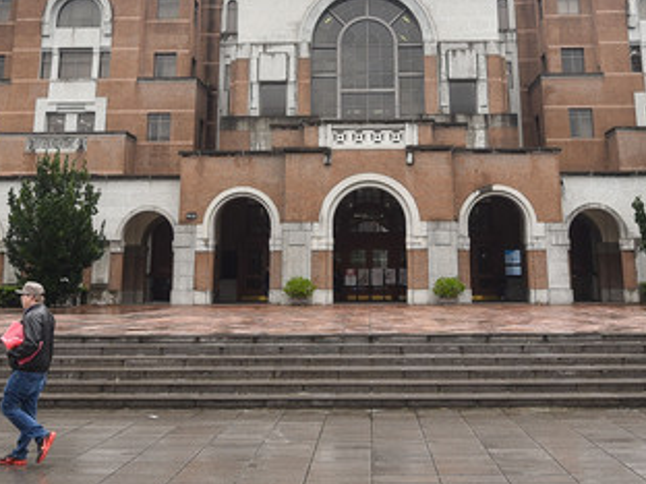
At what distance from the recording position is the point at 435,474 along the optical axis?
6196 mm

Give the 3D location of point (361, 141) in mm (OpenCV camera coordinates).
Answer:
(1569, -4050, 24125)

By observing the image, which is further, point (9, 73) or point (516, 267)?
point (9, 73)

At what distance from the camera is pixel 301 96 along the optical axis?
30.4m

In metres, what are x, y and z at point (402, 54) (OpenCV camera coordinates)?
(4.13, -9.65, 30.56)

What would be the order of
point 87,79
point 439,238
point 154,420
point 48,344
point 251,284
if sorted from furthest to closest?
point 87,79 → point 251,284 → point 439,238 → point 154,420 → point 48,344

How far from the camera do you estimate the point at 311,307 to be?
874 inches

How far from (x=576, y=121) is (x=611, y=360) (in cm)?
2448

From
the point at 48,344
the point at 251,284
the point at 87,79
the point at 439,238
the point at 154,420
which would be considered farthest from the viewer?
the point at 87,79

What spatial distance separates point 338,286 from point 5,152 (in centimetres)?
1911

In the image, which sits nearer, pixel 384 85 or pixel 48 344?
pixel 48 344

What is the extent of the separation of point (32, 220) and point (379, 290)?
13702mm

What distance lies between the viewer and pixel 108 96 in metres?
34.1

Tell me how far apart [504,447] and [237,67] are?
27489 millimetres

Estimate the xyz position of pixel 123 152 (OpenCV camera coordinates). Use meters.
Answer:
(-10.11, -4.65, 31.51)

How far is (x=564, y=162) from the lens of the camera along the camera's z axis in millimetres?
31535

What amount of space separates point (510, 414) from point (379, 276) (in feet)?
57.3

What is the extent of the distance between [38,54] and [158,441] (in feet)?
108

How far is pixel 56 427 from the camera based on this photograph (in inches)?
343

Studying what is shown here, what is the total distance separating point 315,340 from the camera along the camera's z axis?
12153 mm

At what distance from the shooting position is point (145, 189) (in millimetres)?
26422

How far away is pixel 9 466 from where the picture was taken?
6759mm

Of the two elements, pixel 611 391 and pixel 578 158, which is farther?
pixel 578 158
